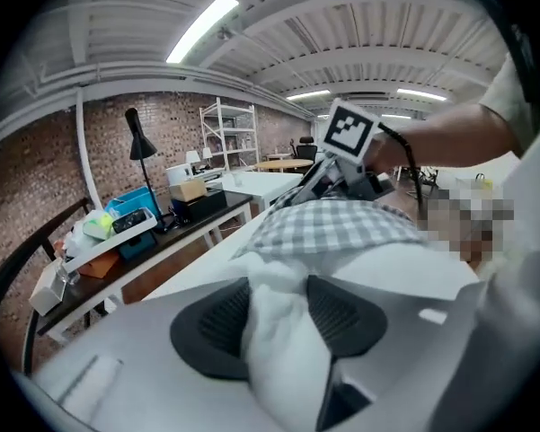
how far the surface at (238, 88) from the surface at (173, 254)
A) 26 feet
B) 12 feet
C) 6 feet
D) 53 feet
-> B
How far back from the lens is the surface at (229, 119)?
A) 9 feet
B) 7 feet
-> A
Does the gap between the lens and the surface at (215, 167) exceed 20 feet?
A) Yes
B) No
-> B
